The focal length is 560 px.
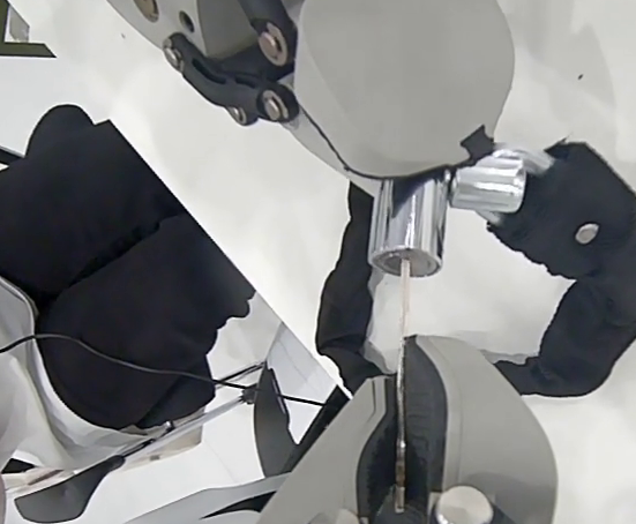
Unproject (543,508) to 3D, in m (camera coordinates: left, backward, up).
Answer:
(-0.036, -0.082, -0.041)

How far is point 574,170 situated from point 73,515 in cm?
84.9

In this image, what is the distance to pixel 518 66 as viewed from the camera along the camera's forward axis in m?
0.224

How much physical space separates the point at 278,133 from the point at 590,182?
22.1 centimetres

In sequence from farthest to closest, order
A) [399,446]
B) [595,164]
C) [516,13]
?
1. [516,13]
2. [595,164]
3. [399,446]

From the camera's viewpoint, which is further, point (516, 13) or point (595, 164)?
point (516, 13)

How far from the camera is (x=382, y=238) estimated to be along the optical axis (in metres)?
0.144

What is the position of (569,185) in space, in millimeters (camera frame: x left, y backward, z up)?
(-63, -140, 20)

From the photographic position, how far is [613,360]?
200mm

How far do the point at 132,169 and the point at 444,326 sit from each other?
1.653 ft

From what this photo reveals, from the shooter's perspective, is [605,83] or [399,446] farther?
[605,83]

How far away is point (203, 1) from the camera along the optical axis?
0.158 metres

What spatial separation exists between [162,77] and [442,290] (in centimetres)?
24.3

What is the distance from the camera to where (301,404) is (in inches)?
29.91

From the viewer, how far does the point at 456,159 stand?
13.5cm

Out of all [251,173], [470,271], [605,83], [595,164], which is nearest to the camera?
[595,164]

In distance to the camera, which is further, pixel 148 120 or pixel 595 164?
pixel 148 120

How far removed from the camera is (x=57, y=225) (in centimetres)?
72.9

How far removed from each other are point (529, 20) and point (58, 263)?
66.8 centimetres

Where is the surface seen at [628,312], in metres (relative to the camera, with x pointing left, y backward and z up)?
(-0.109, -0.183, -0.016)

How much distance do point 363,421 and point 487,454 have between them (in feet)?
0.090

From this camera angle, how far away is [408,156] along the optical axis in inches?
5.14

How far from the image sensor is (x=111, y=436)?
813mm
